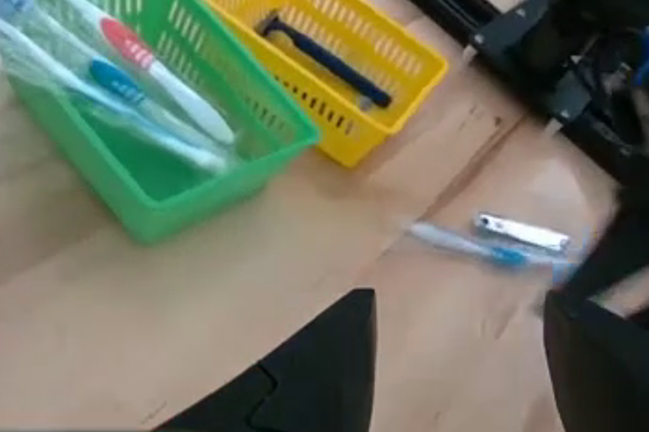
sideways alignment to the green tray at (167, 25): 164 millimeters left
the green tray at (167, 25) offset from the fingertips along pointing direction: 300 millimeters
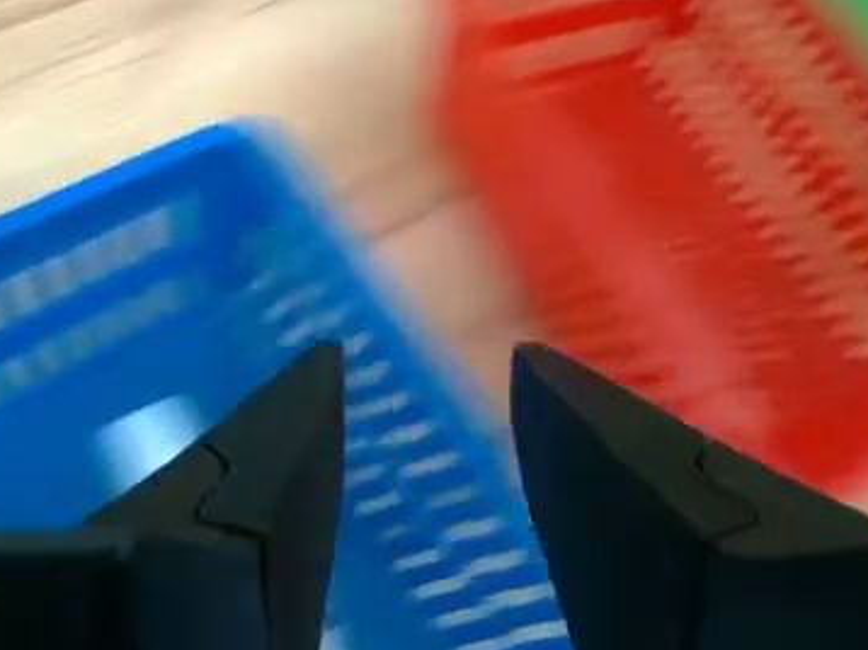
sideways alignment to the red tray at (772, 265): 111 millimeters right
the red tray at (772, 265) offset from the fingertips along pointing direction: 118 millimeters
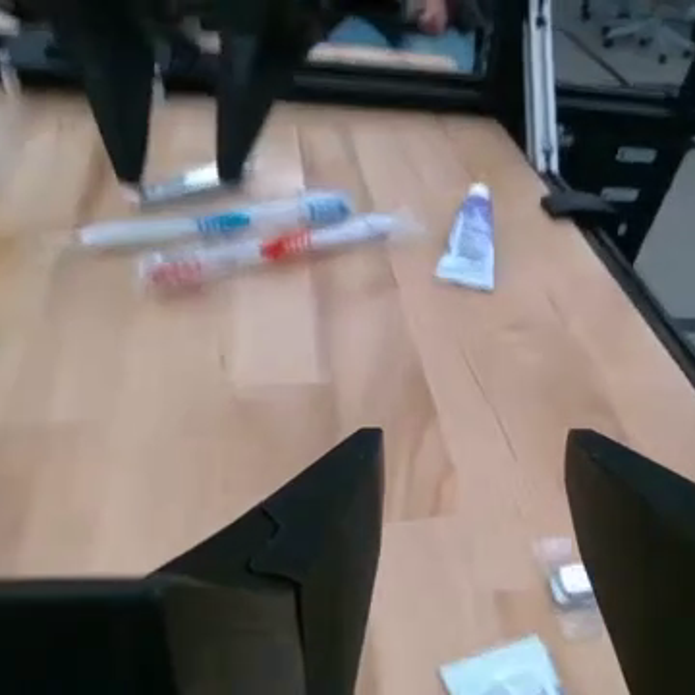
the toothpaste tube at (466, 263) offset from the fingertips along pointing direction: 288 millimeters
